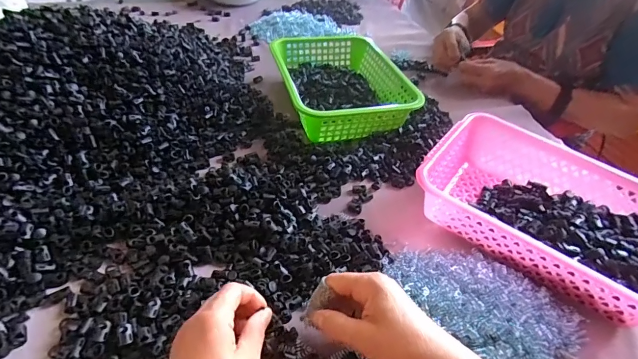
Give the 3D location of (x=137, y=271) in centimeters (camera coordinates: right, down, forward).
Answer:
(-20.3, 10.3, 42.3)

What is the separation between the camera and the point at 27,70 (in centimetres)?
52.8

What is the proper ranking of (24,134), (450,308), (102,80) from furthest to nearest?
1. (102,80)
2. (24,134)
3. (450,308)

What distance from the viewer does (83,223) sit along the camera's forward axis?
45.0 centimetres

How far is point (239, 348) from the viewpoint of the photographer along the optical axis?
0.990 feet

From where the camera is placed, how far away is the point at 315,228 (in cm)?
47.7

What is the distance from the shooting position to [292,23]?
1.012 meters

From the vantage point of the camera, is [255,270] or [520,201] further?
[520,201]

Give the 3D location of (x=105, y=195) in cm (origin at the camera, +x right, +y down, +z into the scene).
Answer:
(-27.7, 2.1, 49.0)

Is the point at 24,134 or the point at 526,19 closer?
the point at 24,134

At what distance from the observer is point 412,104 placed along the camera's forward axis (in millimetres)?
622

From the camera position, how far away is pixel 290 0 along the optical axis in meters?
1.187

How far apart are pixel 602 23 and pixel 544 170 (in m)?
0.495

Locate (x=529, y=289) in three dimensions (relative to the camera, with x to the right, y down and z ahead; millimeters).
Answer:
(242, 126, 432)

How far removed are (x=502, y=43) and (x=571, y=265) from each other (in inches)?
32.43

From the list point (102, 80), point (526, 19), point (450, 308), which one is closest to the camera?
point (450, 308)

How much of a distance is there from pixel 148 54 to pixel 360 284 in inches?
21.07

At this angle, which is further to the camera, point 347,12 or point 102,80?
point 347,12

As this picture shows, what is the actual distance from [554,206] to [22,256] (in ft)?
2.141

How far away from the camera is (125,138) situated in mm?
547

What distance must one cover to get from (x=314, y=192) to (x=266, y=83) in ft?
1.130

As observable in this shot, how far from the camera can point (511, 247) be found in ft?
1.455

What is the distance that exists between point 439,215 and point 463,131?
15.2 centimetres
